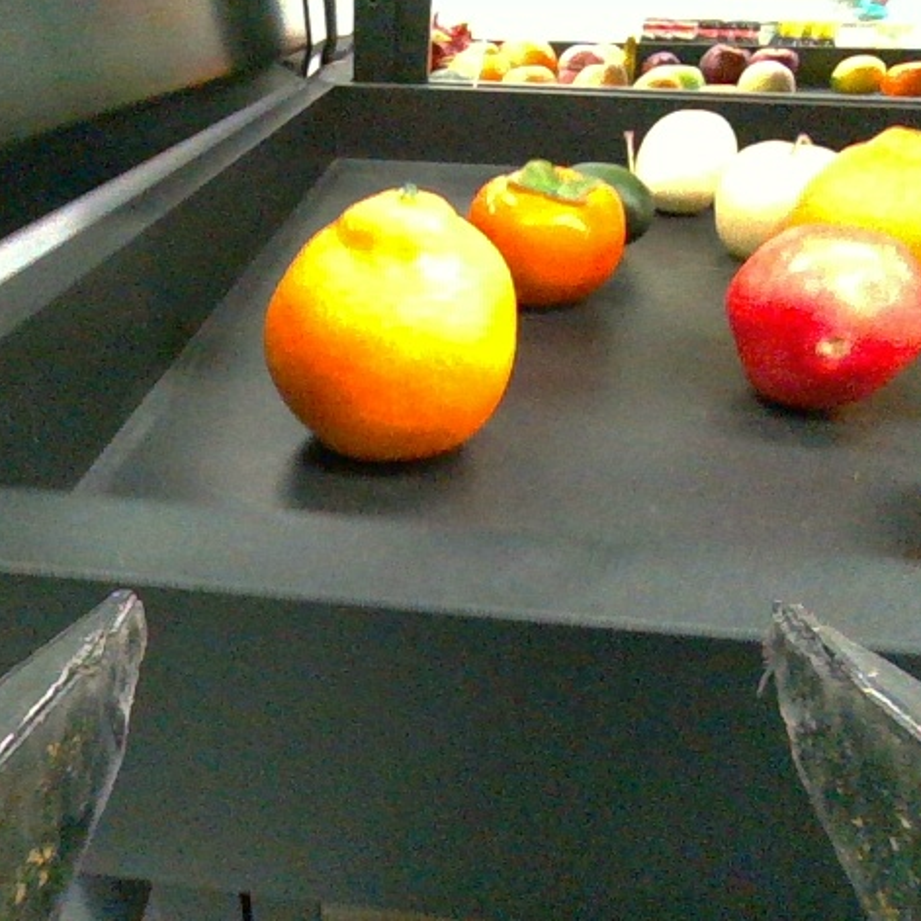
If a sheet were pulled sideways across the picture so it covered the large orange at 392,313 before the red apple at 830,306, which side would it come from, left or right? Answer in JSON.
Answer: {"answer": "left"}
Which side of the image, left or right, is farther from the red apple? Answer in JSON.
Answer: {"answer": "left"}
